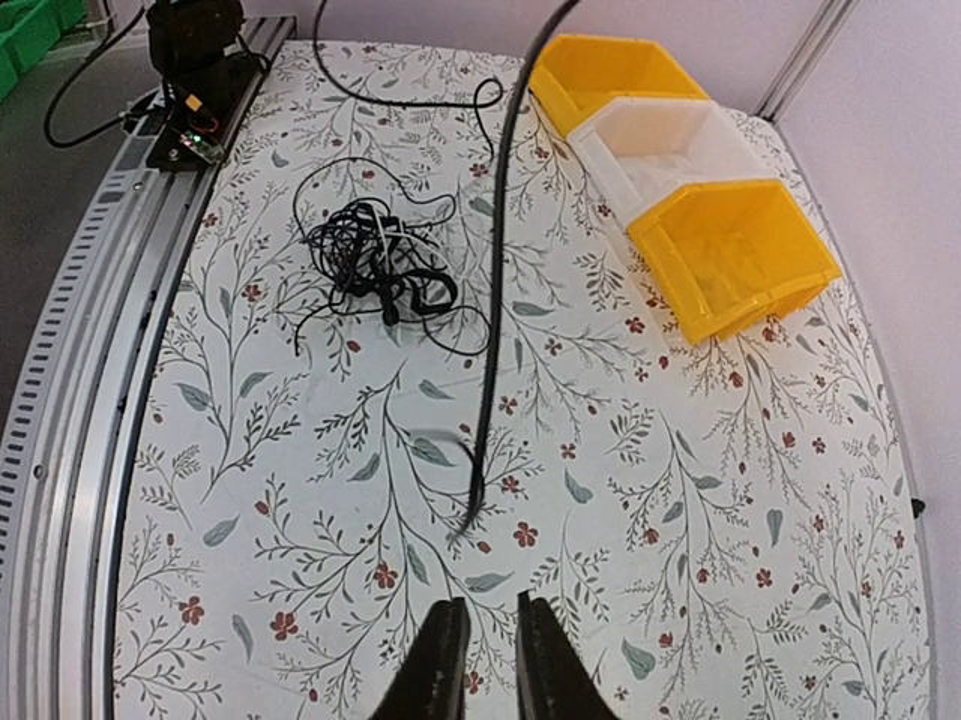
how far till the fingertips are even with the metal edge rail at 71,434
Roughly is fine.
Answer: 18 cm
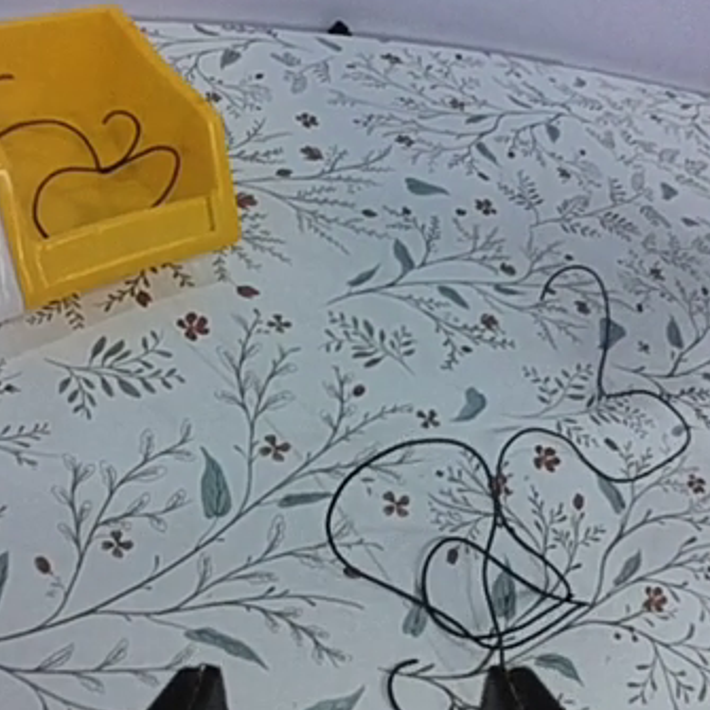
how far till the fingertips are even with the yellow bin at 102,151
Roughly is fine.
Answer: 37 cm
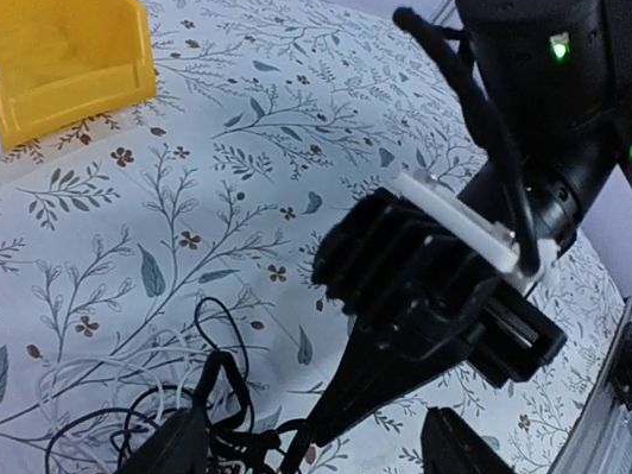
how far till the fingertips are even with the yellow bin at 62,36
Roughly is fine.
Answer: 27 cm
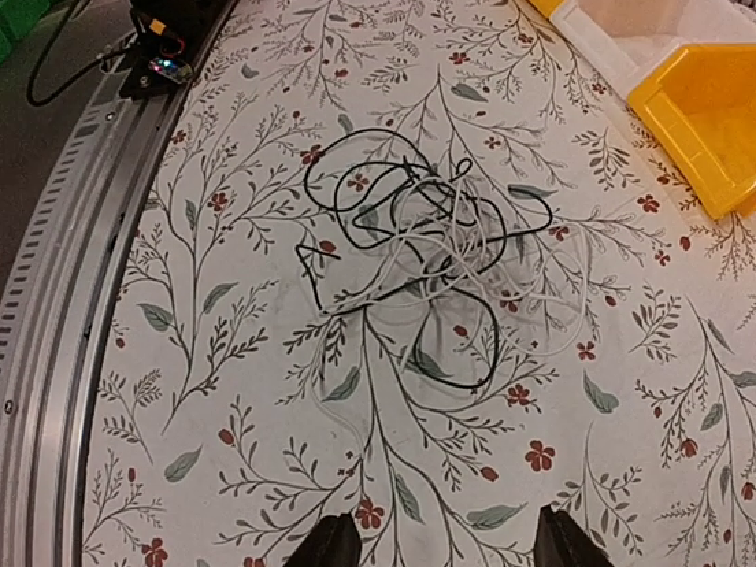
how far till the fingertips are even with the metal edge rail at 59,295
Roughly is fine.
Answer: 18 cm
